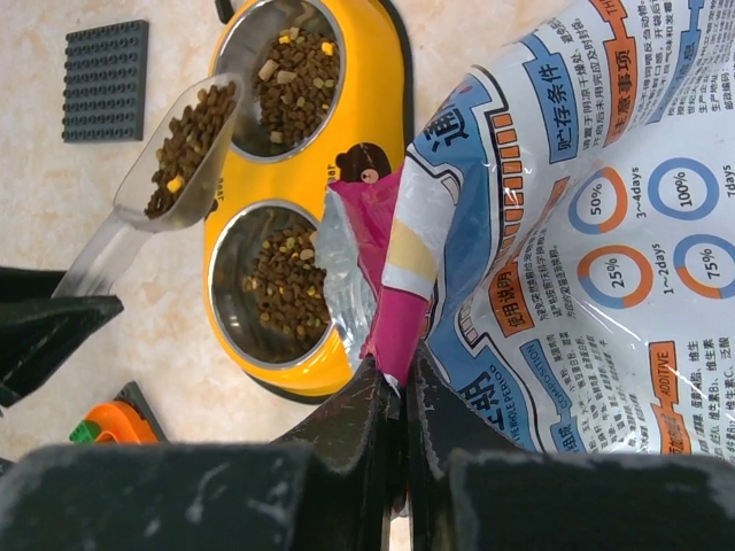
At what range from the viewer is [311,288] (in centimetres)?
42.3

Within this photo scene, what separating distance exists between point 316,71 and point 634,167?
303mm

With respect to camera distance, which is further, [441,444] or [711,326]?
[711,326]

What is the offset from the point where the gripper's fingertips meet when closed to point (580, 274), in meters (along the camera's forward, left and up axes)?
(0.054, -0.080, 0.022)

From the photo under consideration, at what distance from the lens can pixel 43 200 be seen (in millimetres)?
659

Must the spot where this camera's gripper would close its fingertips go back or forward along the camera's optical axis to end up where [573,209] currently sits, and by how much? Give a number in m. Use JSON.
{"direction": "forward", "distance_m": 0.058}

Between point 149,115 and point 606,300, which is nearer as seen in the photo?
point 606,300

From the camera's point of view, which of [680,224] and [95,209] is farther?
[95,209]

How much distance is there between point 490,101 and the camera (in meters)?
0.143

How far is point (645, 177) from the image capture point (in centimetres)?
20.1

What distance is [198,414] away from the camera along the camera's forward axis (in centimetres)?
52.6

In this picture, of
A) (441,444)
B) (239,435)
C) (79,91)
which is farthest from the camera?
(79,91)

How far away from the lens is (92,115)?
0.597 meters

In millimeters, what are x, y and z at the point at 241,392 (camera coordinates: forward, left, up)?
(495, 121, -113)

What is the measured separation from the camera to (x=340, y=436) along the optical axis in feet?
0.257

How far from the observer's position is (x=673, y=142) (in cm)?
20.2

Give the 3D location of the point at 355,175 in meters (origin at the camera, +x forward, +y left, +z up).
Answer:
(0.380, 0.008, 0.076)

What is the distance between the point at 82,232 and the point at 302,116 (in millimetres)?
347

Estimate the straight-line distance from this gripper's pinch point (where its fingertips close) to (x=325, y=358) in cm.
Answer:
25.4

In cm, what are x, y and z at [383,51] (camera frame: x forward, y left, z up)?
(39.0, -1.3, 17.6)

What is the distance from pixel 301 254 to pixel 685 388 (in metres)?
0.310

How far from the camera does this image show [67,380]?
0.637m

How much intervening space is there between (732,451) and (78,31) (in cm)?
73.3

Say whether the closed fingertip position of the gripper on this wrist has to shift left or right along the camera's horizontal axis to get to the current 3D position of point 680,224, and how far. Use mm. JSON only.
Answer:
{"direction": "right", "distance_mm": 121}

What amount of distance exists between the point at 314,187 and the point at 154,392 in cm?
31.7

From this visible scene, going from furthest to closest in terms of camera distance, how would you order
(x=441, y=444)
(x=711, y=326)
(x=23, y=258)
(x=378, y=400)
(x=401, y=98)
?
(x=23, y=258), (x=401, y=98), (x=711, y=326), (x=378, y=400), (x=441, y=444)
